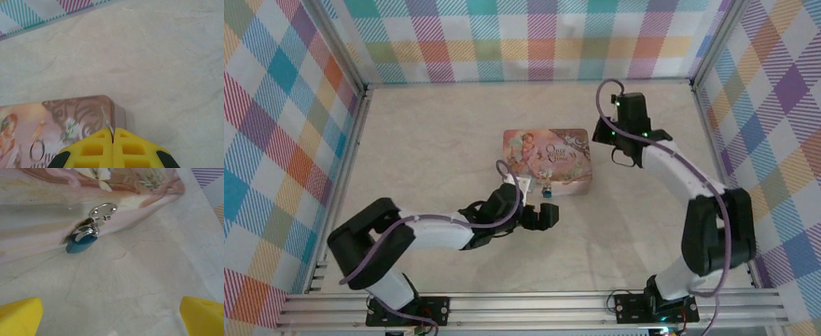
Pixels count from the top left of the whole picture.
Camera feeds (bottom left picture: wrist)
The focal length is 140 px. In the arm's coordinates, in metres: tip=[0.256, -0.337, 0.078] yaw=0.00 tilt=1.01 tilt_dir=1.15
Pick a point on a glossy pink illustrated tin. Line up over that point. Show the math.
Glossy pink illustrated tin: at (35, 220)
Going straight down, the gripper lands at: (79, 307)
Error right in the image: about -0.055 m
Error up in the image: about 0.037 m
Image right, in the arm's axes = (cos(yaw), sin(yaw)) = (cos(0.00), sin(0.00)) = (1.000, 0.000)
Image up, in the arm's axes = (-sin(yaw), cos(yaw)) = (0.000, 1.000)
Move = error right * image right + error up * image up = -0.055 * (1.000, 0.000) + 0.037 * (0.000, 1.000) = (-0.055, 0.037) m
New position = tip + move = (0.256, -0.337) + (-0.055, 0.037) = (0.201, -0.300) m
Distance to move = sqrt((-0.055)^2 + 0.037^2) = 0.066 m
Lined up to begin with (within 0.02 m)? 0.066 >= 0.02, so no
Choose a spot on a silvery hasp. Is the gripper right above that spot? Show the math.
Silvery hasp: at (101, 211)
Going straight down, the gripper lands at: (79, 307)
Error right in the image: about -0.020 m, ignoring height (the point only appears right of the landing spot because of the viewpoint)
Error up in the image: about 0.055 m
Image right, in the arm's axes = (cos(yaw), sin(yaw)) = (cos(0.00), sin(0.00)) = (1.000, 0.000)
Image up, in the arm's axes = (-sin(yaw), cos(yaw)) = (0.000, 1.000)
Move = error right * image right + error up * image up = -0.020 * (1.000, 0.000) + 0.055 * (0.000, 1.000) = (-0.020, 0.055) m
New position = tip + move = (0.256, -0.337) + (-0.020, 0.055) = (0.236, -0.282) m
Distance to move = sqrt((-0.020)^2 + 0.055^2) = 0.059 m
Lined up (within 0.02 m)? 0.059 >= 0.02, so no
